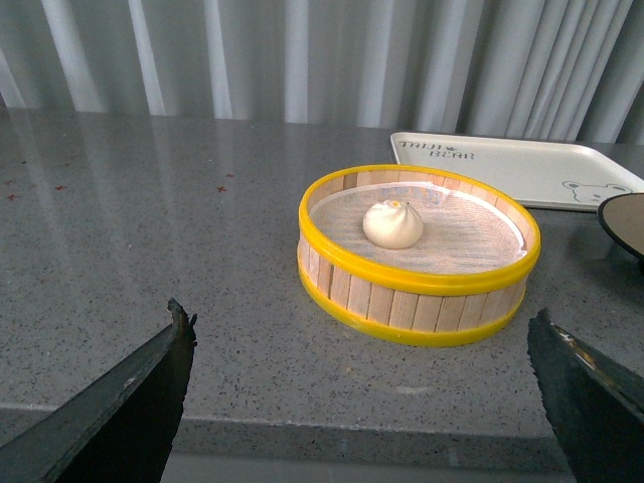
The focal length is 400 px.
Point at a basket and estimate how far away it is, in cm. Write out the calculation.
Location: (417, 307)
Edge pixels: (300, 232), (527, 278)
Span in pixels = sqrt((527 - 300)**2 + (278 - 232)**2) = 232 px
Physical span ~ 18.4 cm
Depth = focal length * physical span / span in pixels = 400 * 18.4 / 232 = 31.7 cm
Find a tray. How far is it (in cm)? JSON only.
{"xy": [567, 173], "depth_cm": 66.2}
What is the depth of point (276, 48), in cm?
75.4
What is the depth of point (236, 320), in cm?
33.0
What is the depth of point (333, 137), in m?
0.755
